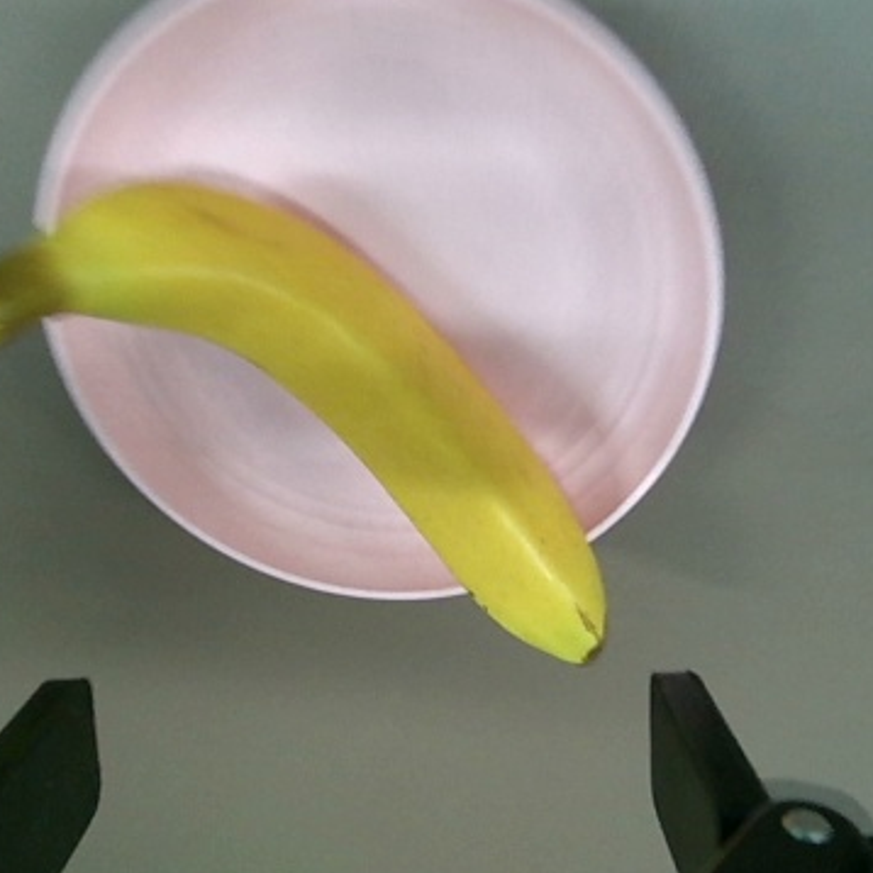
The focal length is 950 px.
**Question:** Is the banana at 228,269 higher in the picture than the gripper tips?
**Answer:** yes

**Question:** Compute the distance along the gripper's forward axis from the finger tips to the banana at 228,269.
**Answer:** 0.085 metres

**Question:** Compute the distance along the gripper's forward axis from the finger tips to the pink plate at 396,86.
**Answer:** 0.115 metres

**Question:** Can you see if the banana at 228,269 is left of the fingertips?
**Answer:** yes

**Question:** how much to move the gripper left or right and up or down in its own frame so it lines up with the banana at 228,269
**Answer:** left 0.041 metres; up 0.072 metres

